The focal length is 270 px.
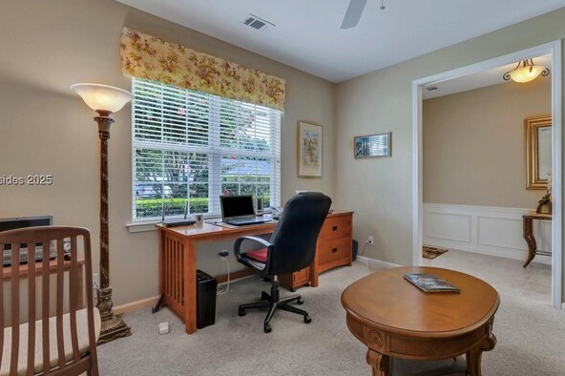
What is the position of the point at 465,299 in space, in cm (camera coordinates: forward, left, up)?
(146, -99, -60)

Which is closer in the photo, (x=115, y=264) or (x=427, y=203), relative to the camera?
(x=115, y=264)

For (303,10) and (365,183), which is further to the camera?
(365,183)

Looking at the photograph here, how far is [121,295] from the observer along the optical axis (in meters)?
2.34

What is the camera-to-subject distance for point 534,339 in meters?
1.97

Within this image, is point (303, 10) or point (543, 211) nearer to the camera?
point (303, 10)

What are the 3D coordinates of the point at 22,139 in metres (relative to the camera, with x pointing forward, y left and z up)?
(1.93, 1.87, 0.35)

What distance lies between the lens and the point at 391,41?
2.92 m

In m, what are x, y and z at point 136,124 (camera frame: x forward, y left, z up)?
(2.44, 1.32, 0.58)

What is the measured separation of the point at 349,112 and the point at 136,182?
10.0 ft

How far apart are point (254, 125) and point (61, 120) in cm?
185

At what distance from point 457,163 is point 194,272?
449 centimetres

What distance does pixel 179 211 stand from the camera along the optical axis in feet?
8.99

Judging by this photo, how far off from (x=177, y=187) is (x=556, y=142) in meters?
3.54

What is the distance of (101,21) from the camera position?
221cm

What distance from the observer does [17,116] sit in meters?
1.91

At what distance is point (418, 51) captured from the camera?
315 cm

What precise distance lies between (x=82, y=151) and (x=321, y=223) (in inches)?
79.4

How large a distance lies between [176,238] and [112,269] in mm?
615

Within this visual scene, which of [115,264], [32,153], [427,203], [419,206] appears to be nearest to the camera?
[32,153]

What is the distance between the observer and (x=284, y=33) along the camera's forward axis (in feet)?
9.12

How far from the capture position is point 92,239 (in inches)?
87.4

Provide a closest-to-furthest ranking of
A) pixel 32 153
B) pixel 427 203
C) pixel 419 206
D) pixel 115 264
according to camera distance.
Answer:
1. pixel 32 153
2. pixel 115 264
3. pixel 419 206
4. pixel 427 203
